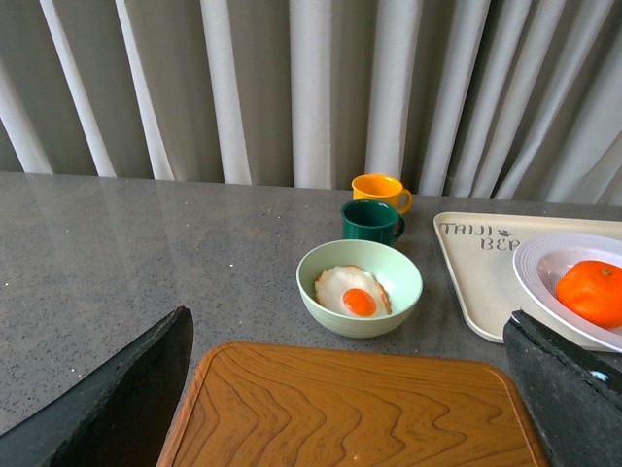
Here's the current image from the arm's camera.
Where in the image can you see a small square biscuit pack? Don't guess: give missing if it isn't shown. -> missing
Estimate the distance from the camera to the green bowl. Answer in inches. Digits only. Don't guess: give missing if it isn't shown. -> 14.1
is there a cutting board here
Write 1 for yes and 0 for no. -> 1
